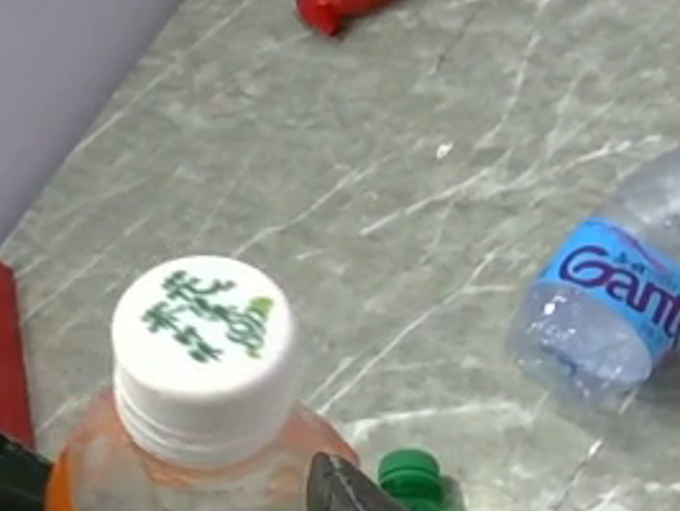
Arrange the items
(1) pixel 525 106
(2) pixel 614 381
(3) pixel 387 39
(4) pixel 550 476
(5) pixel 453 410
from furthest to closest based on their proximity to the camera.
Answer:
(3) pixel 387 39 → (1) pixel 525 106 → (5) pixel 453 410 → (4) pixel 550 476 → (2) pixel 614 381

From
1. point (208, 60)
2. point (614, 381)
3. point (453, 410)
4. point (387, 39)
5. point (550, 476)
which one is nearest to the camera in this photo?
point (614, 381)

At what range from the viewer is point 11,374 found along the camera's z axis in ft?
2.224

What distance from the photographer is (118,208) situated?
0.746 meters

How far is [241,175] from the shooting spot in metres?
0.700

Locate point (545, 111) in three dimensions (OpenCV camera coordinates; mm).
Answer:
(114, -80, 607)

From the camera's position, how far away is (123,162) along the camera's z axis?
77.3 centimetres

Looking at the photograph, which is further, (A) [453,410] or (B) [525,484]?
(A) [453,410]

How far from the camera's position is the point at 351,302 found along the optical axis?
1.954 ft

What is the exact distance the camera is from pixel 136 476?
0.178m

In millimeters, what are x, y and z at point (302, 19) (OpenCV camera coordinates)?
(-30, -172, 761)

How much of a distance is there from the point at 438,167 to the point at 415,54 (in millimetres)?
101

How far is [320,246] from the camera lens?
63.0 centimetres

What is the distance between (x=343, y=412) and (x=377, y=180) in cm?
15.7

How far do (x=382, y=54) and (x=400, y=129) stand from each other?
72 mm

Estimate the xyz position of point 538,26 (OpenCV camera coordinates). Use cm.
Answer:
(11.6, -13.6, 64.6)

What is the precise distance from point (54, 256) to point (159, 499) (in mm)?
607

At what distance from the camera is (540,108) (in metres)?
0.610

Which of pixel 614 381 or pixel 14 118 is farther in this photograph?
pixel 14 118

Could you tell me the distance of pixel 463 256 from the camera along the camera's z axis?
577mm

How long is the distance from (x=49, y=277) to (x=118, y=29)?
0.239 meters
